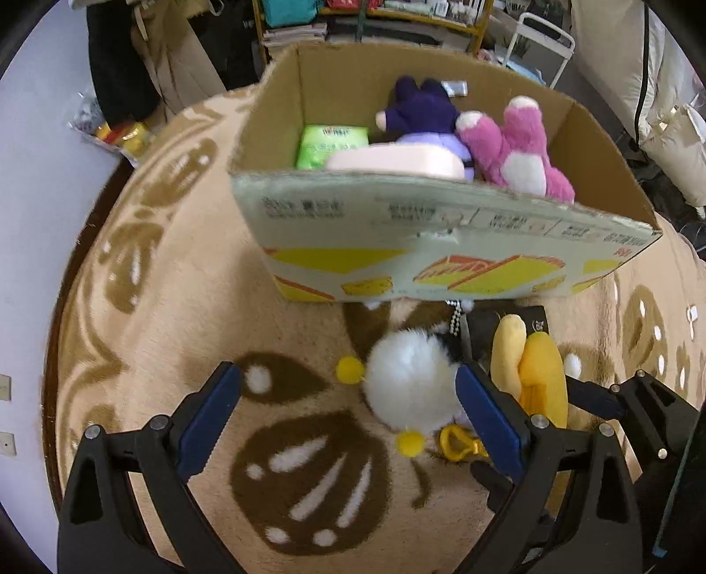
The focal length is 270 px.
**Relative to the camera, is the purple plush at (419, 110) nearer than the pale pink cushion at (397, 160)?**
No

**How far is it from pixel (313, 112) over to the green packet at (331, 144) in meters? Roughly is fine.**
Estimated: 0.03 metres.

**Let me check the distance from the black packet at (482, 331) to pixel (233, 119). Answer in meters. Roughly is fine.**
Looks like 0.33 metres.

**Guess how far the black packet at (482, 331) is from the lens. Answer in meters. Roughly is fine.**
Its depth is about 0.16 metres.

**i need the depth for the pink plush at (516, 146)
Answer in meters. Roughly is fine.**
Close to 0.14 metres.

**Answer this for the image: the green packet at (331, 144) closer to the camera than the yellow plush pouch at (535, 379)?**
No

**How far off is the cardboard box at (441, 261) from whoever took this picture in meters? Roughly is fine.**
0.12 metres from the camera.

